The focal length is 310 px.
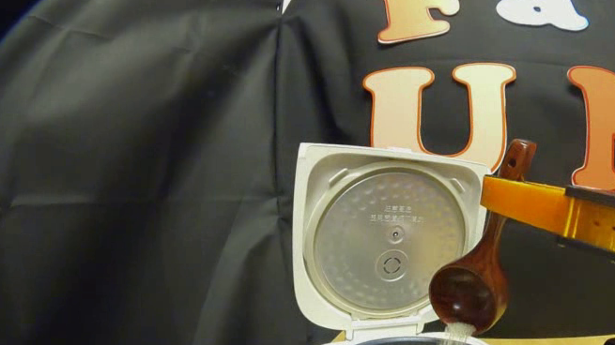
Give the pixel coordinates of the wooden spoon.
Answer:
[476,282]

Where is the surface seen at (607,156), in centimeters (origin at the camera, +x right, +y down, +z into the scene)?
(55.4, -7.9, 36.1)

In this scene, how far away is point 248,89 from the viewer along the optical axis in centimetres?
80.1

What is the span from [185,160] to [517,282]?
2.533 feet

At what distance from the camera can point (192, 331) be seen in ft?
1.738

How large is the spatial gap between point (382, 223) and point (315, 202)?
0.083 meters

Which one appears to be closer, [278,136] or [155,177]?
[155,177]

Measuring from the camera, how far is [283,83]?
861mm

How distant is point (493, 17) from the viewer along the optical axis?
0.546m

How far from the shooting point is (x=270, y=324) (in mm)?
639

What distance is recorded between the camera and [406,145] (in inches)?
24.19

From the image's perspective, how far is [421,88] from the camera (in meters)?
0.611

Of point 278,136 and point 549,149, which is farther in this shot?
point 278,136

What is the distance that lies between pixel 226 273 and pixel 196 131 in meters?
0.367

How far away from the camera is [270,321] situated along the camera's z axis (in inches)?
25.25

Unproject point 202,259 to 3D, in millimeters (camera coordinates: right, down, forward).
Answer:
(-237, 198, 604)

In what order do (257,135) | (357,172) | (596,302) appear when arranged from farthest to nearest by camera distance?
(257,135)
(596,302)
(357,172)

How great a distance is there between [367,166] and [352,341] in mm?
246
